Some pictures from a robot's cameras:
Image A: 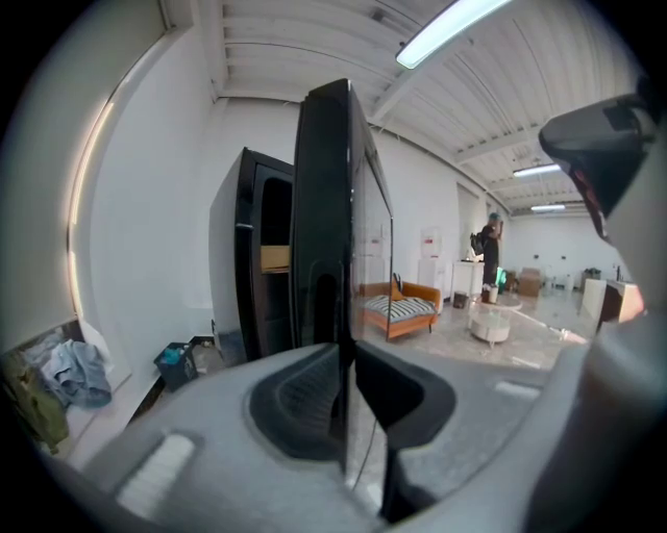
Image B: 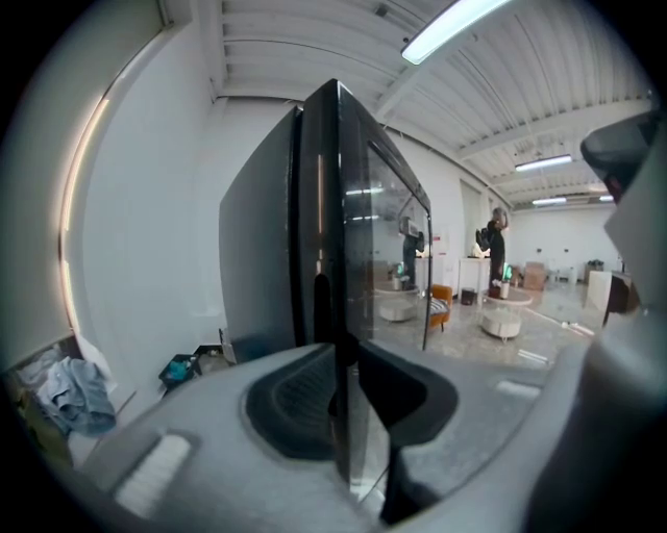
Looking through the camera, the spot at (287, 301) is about 11.4 centimeters away.
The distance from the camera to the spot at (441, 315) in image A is 196.5 centimeters.
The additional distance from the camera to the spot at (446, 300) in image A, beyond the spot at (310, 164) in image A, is 243.7 centimeters.
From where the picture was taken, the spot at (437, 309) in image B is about 130.9 centimeters away.
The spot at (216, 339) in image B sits 120.2 centimeters from the camera.
